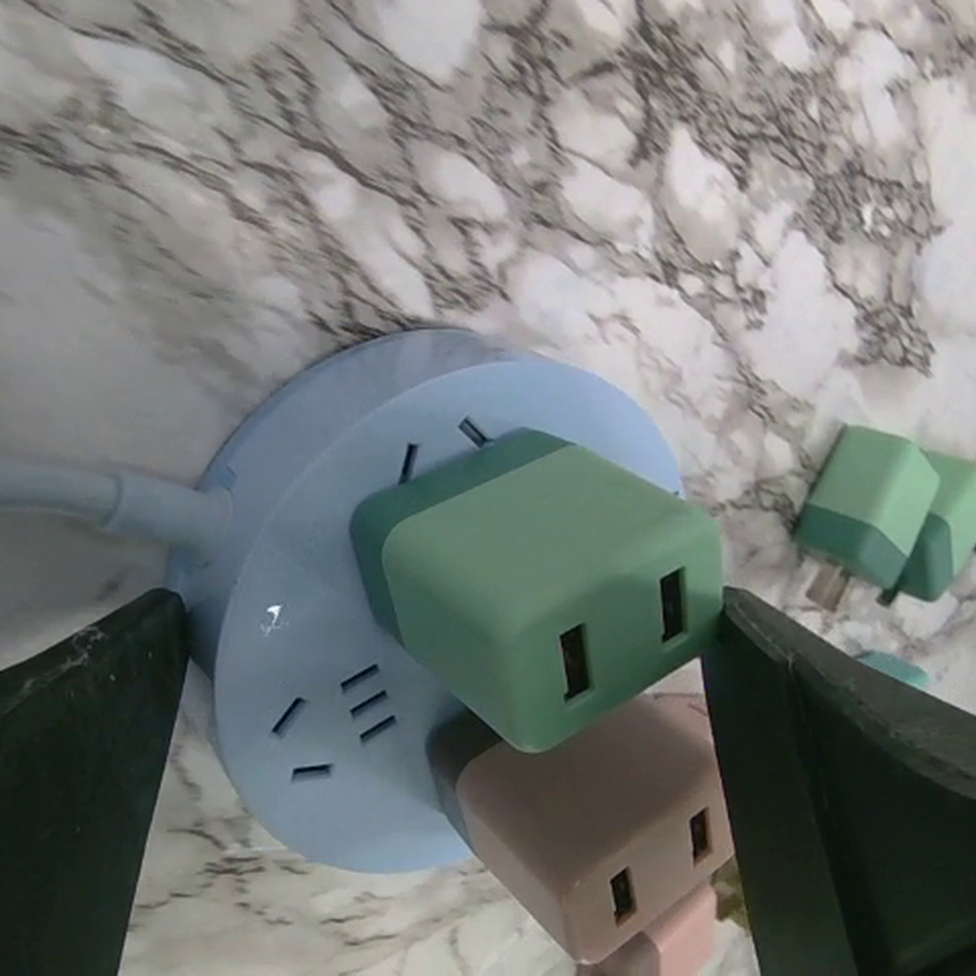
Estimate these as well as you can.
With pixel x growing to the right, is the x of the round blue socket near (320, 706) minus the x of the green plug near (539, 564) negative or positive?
negative
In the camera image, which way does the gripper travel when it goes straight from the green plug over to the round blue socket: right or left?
left
